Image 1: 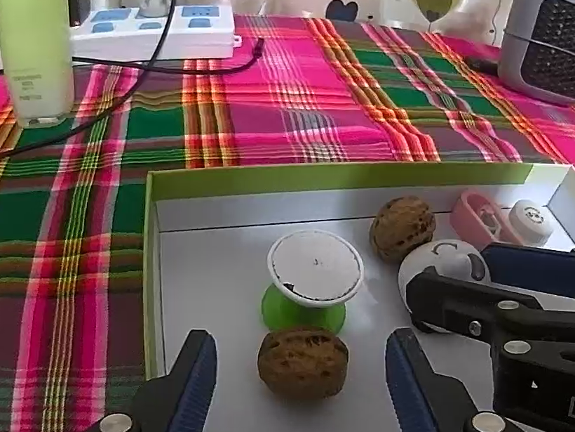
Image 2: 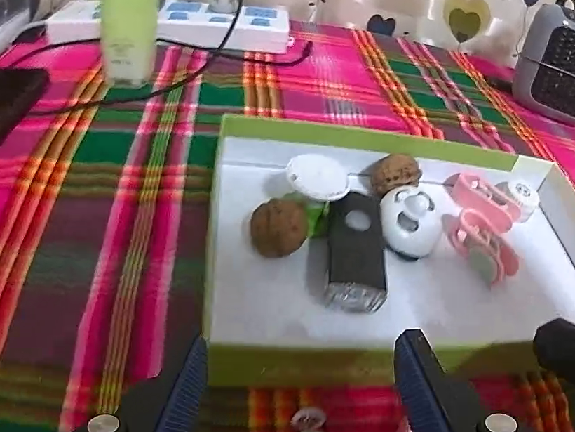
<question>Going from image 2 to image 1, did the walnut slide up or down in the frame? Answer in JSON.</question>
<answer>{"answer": "down"}</answer>
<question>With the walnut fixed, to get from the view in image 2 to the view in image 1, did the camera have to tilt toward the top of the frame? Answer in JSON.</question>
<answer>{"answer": "yes"}</answer>
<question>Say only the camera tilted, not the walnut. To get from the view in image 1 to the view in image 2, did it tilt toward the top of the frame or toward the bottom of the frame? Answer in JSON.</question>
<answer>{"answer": "toward the bottom of the frame"}</answer>
